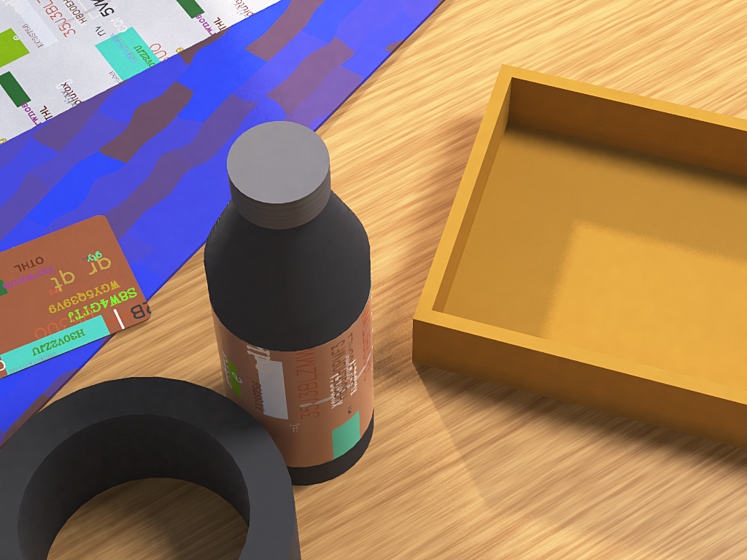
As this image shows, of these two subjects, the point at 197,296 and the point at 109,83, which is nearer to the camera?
the point at 197,296

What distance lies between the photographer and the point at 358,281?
21.06 inches

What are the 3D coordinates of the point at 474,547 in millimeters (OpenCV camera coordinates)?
(36, 94, 608)

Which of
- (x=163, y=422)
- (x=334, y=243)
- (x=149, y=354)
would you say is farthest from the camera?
(x=149, y=354)

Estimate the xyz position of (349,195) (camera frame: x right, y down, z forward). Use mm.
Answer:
(-10, -34, 692)

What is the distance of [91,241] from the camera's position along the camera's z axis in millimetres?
677

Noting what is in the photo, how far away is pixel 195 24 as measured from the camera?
739mm

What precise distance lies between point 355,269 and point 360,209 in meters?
0.157

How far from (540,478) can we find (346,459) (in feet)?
0.232

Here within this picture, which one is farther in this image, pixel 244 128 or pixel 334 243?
pixel 244 128

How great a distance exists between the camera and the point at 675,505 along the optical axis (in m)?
0.616

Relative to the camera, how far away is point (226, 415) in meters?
0.583

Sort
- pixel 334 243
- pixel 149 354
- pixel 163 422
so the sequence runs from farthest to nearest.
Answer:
pixel 149 354 → pixel 163 422 → pixel 334 243

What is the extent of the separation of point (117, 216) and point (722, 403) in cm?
24.7

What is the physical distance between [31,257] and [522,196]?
0.639ft

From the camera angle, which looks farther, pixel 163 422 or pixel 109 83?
pixel 109 83

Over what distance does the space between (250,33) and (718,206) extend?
0.211m

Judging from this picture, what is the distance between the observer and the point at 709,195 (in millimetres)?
686

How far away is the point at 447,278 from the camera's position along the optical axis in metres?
0.647

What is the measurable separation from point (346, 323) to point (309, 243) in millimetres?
39

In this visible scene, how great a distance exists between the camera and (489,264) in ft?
2.196

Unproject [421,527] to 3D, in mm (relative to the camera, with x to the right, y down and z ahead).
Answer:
(17, 88, 612)

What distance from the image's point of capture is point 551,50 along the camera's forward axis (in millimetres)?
732
